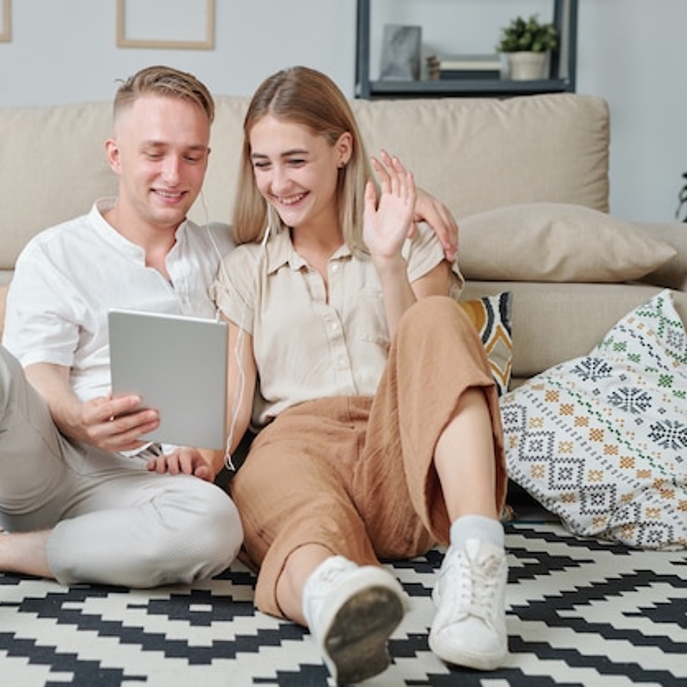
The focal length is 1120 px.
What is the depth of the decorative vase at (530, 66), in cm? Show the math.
Endpoints: (507, 66), (549, 66)
Real size: about 14.6 cm
Size in the image = 549 - 507 = 42 px
Distance from the camera = focal length * real size / size in the image = 1120 * 14.6 / 42 = 389.3 cm
